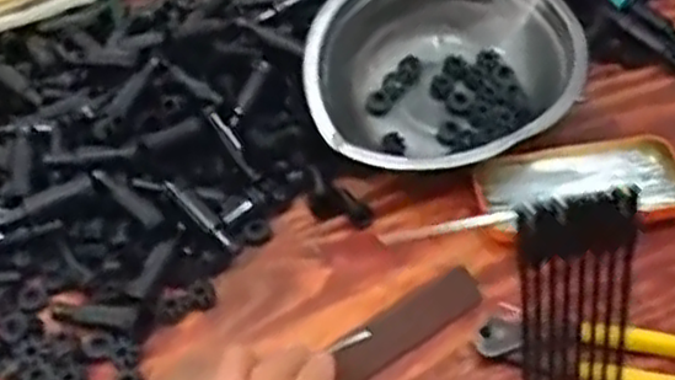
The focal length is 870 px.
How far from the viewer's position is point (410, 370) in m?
0.520

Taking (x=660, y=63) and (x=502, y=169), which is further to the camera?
(x=660, y=63)

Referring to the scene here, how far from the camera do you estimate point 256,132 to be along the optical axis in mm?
670

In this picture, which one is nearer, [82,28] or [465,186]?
[465,186]

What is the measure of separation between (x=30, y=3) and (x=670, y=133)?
625 millimetres

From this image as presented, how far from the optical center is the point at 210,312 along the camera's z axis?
57.8cm

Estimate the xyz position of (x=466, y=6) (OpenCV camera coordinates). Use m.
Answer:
(0.105, -0.149, 0.700)

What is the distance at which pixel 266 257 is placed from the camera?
0.608 metres

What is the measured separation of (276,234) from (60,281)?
14.6 centimetres

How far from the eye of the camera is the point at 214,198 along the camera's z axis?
0.622m

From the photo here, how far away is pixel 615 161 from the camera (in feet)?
2.012

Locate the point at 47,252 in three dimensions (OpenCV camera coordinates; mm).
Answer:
(-200, 43, 620)

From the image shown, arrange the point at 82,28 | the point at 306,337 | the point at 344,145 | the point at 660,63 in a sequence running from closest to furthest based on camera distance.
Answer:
the point at 306,337 → the point at 344,145 → the point at 660,63 → the point at 82,28

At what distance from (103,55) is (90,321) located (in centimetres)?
25.0

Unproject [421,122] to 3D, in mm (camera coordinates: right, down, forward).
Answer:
(66, -53, 684)

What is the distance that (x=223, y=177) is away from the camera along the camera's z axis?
648 millimetres

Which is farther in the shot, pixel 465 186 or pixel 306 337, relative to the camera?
pixel 465 186

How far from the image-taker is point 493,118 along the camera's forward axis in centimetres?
67.0

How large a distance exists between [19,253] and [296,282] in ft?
0.641

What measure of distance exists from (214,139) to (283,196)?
68mm

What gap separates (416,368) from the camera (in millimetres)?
518

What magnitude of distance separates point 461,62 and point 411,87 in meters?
0.047

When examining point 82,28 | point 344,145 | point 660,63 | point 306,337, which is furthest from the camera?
point 82,28
